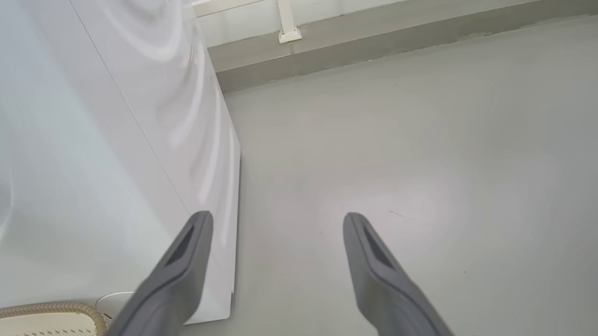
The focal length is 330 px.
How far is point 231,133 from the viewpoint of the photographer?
2.404ft

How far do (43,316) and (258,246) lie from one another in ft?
1.091

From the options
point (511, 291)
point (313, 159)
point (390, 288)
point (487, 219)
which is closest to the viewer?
point (390, 288)

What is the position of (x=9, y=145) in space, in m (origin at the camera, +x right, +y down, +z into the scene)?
(-0.233, -0.020, 0.244)

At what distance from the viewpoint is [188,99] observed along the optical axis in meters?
0.475

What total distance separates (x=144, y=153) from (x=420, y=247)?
16.94 inches

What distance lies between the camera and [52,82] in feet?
0.715

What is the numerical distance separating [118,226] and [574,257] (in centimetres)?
59.3

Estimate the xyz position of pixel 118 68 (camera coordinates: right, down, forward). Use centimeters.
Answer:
(-16.1, -8.9, 28.6)

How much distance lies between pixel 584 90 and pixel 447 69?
0.299 meters

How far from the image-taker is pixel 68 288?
0.370 m

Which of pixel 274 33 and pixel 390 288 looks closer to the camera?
pixel 390 288

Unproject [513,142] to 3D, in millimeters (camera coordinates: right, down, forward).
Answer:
(412, -48, 678)

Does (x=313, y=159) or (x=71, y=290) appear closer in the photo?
(x=71, y=290)

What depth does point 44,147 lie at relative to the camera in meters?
0.247

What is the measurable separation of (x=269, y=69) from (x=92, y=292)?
835 mm

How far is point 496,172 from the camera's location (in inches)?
24.70

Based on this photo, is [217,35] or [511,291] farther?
[217,35]

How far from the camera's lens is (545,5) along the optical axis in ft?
3.349

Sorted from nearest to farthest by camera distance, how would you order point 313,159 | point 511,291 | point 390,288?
1. point 390,288
2. point 511,291
3. point 313,159

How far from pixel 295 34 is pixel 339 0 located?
0.718 ft

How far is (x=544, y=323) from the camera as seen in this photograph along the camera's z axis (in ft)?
1.371

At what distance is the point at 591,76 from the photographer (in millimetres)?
802
